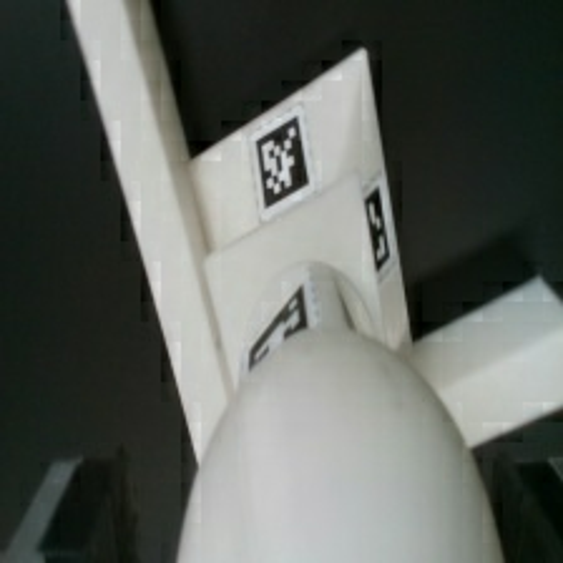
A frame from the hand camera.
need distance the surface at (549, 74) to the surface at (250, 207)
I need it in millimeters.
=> Approx. 138mm
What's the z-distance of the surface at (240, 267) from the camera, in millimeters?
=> Approx. 132mm
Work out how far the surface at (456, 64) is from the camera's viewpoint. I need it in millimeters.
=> Approx. 178mm
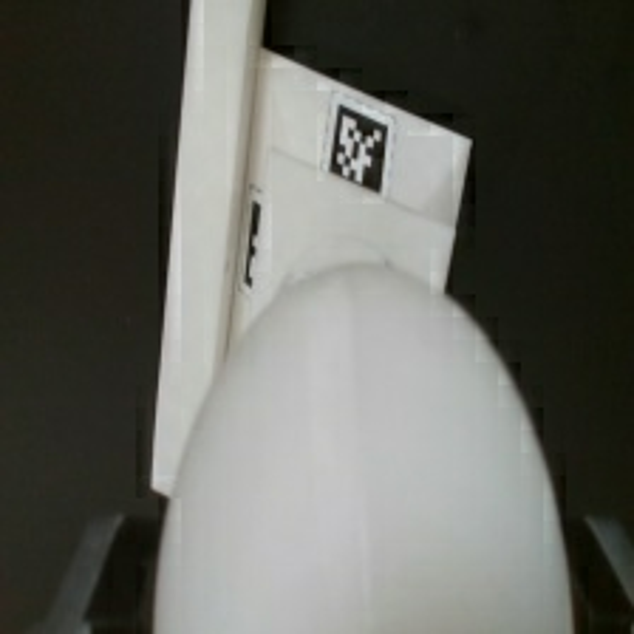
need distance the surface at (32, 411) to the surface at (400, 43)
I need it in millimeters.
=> Approx. 189mm
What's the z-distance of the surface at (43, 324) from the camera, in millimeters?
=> Approx. 202mm
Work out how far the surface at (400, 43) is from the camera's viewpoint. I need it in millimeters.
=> Approx. 179mm
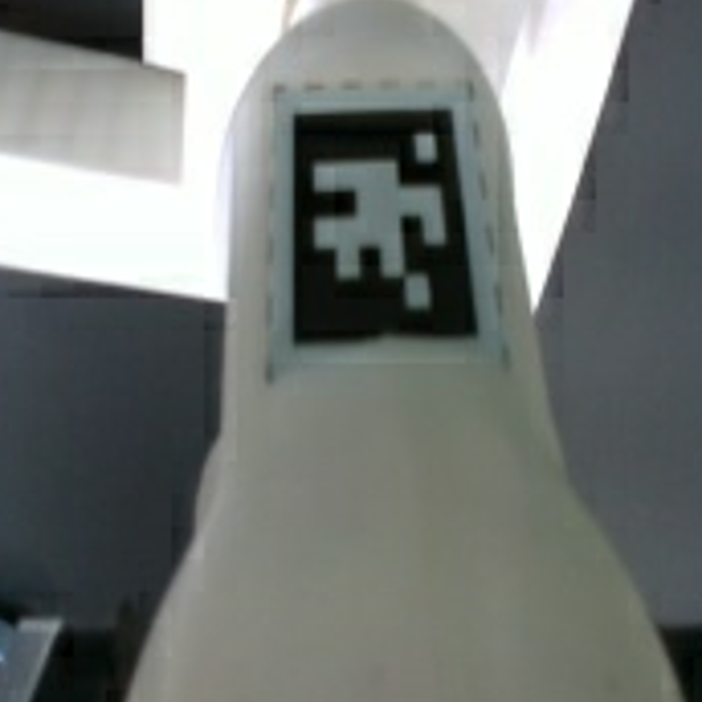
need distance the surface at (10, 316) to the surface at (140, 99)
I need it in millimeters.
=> Approx. 80mm
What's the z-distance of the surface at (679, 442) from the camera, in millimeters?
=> Approx. 264mm
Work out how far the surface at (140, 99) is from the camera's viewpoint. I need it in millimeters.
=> Approx. 172mm
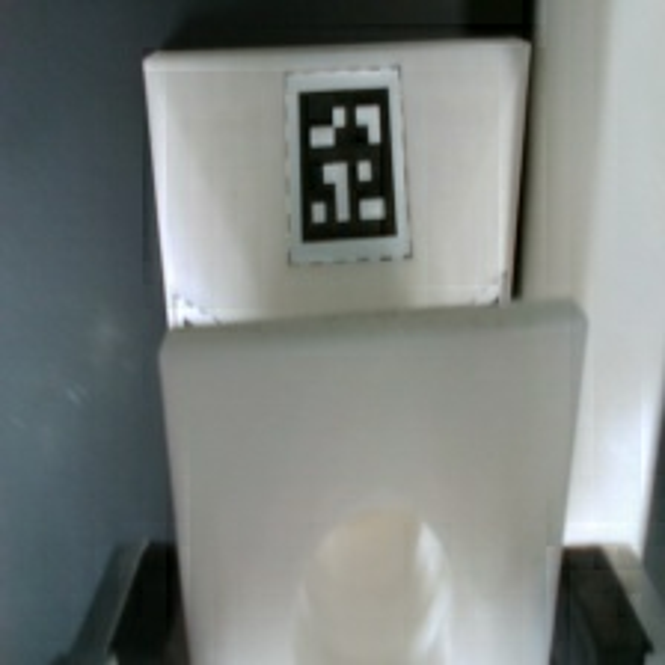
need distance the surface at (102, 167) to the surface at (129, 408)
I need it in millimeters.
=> Approx. 37mm
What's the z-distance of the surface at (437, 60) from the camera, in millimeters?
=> Approx. 110mm
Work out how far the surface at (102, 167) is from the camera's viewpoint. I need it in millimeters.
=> Approx. 114mm
